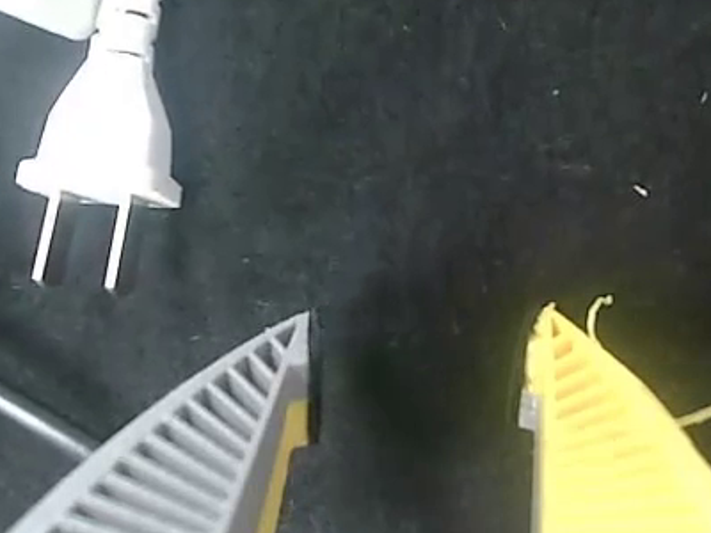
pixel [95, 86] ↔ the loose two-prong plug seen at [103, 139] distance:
9 mm
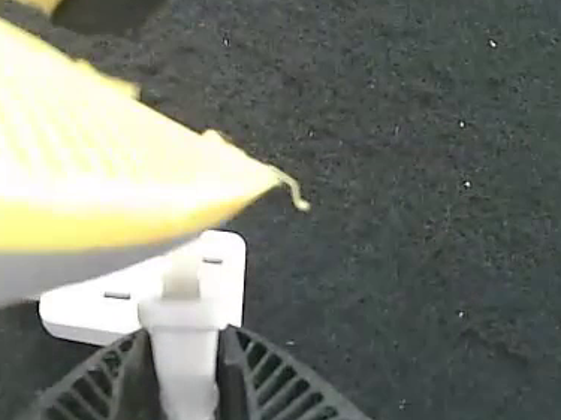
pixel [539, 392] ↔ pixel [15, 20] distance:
189 mm
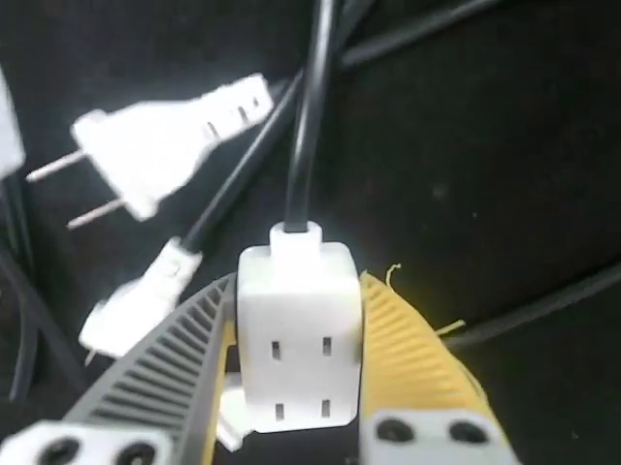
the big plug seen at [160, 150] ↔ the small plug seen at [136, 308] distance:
42 mm
